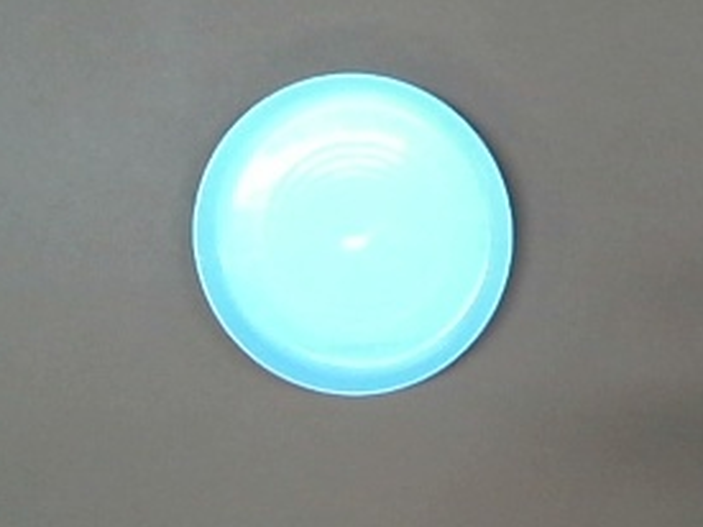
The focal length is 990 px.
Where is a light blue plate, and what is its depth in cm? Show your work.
Pixel: (351, 211)
Endpoints: (239, 120), (467, 348)
Span in the image = √((467 - 239)² + (348 - 120)²) = 322 px
Actual span ≈ 18.7 cm
Distance from the camera = focal length · actual span / span in the image = 990 · 18.7 / 322 = 57.5 cm
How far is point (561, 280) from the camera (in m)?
0.59
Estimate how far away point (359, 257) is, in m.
0.58
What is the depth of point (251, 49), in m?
0.58
